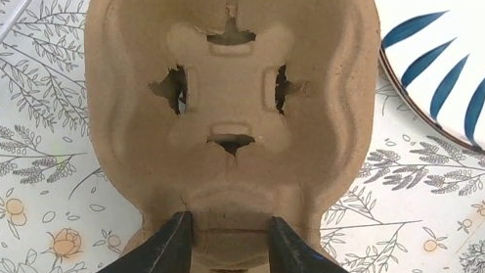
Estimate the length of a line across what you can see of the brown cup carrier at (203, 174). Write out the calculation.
Physical span ≈ 9.4 cm
Opposite edges: (107, 174), (356, 174)
Apparent span = 356 - 107 = 249 px
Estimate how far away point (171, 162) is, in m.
0.159
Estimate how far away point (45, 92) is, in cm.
22.4
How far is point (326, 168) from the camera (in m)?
0.146
